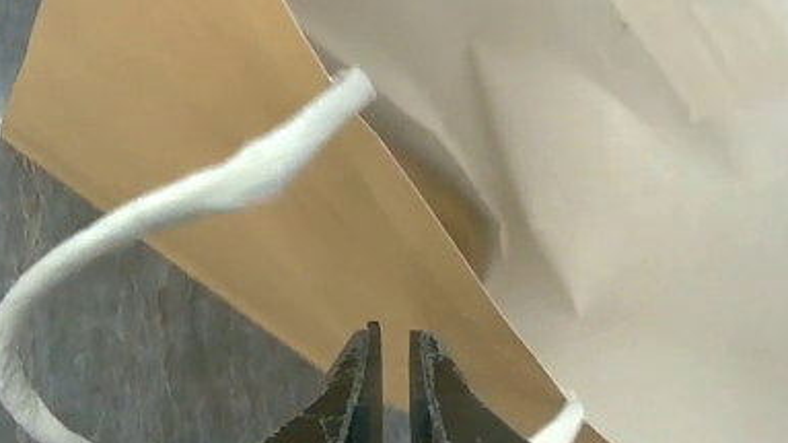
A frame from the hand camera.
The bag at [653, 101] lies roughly 5.7 in from the fingertips.
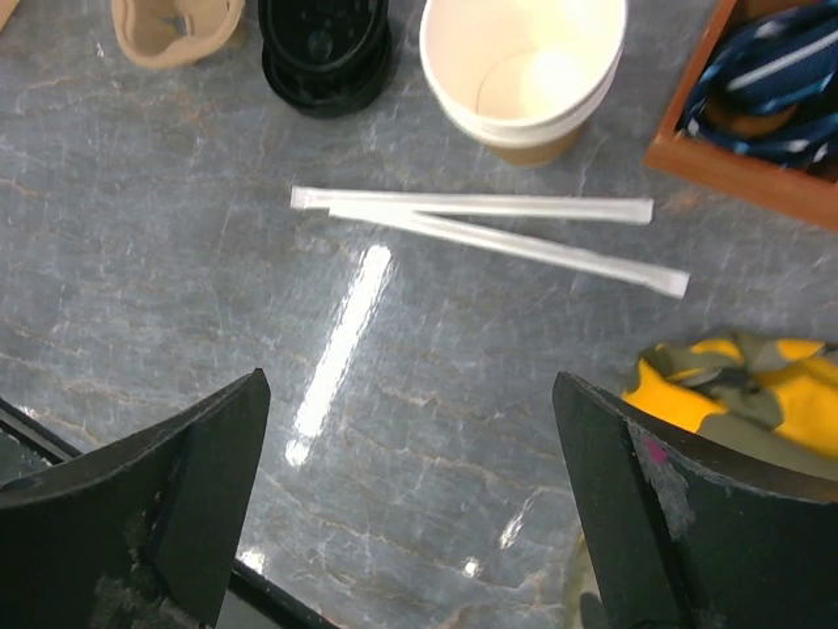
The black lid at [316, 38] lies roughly 11.3 in from the fingertips.
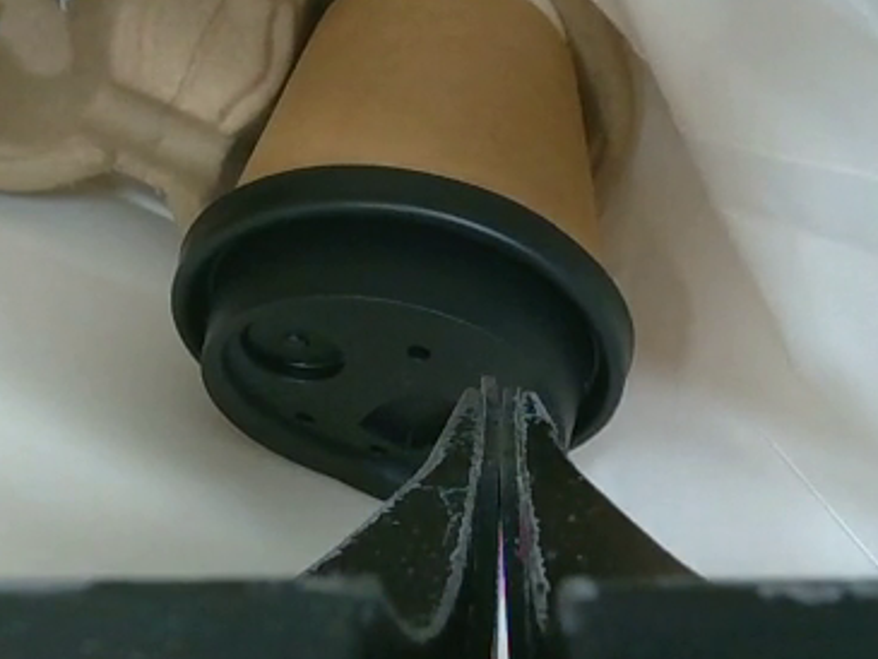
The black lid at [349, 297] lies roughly 1.3 in from the fingertips.
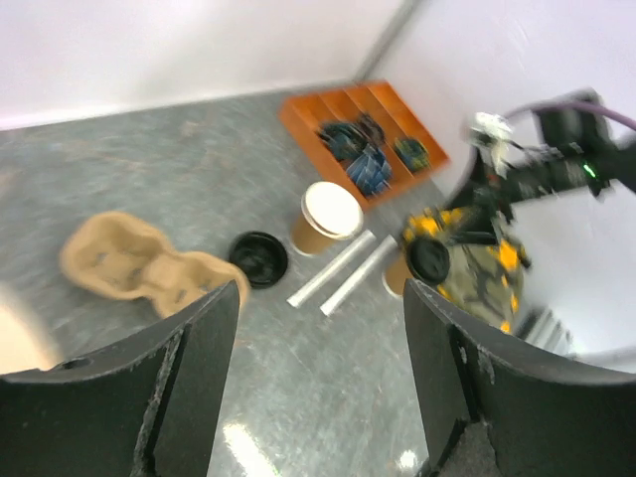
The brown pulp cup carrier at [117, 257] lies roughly 17.4 in from the fingertips.
